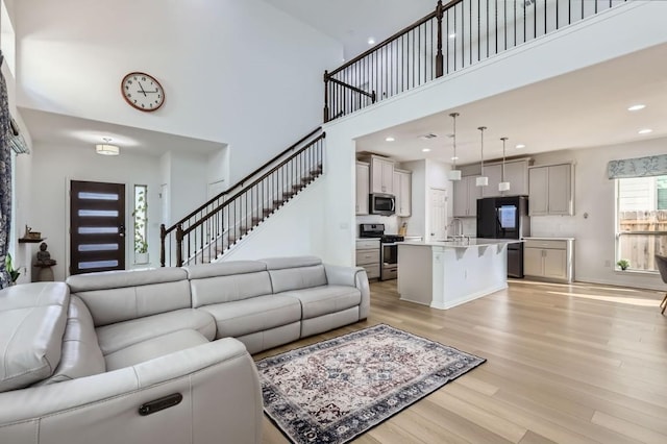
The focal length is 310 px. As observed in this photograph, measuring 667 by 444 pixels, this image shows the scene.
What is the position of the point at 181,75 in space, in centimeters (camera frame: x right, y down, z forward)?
(-258, -249, 529)

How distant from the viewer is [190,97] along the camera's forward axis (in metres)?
5.37

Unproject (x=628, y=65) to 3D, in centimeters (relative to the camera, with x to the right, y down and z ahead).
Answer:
(269, -143, 283)

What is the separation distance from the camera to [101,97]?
4.56 m

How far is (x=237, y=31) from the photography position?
5.93 meters

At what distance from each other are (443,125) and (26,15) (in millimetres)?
5843

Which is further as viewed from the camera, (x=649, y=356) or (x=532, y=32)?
(x=532, y=32)

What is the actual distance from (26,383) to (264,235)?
4.31m

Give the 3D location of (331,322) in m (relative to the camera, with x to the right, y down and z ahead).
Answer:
(-0.02, 1.13, 3.49)

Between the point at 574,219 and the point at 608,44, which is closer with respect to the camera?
the point at 608,44

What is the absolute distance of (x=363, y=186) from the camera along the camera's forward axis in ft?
22.3

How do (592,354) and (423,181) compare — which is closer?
(592,354)

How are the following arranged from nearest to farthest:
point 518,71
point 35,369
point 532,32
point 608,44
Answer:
point 35,369, point 608,44, point 518,71, point 532,32

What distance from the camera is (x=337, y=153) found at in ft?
19.1

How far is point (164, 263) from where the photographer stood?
16.1ft

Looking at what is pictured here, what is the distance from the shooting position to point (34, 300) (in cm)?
182

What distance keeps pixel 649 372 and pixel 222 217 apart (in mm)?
5529

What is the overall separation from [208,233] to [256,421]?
173 inches

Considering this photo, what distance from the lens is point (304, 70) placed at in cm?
697

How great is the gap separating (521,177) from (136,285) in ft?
24.9

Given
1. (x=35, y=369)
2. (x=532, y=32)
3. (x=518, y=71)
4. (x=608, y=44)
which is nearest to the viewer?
(x=35, y=369)

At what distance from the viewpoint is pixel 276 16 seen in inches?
255

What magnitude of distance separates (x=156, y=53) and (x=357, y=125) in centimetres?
347
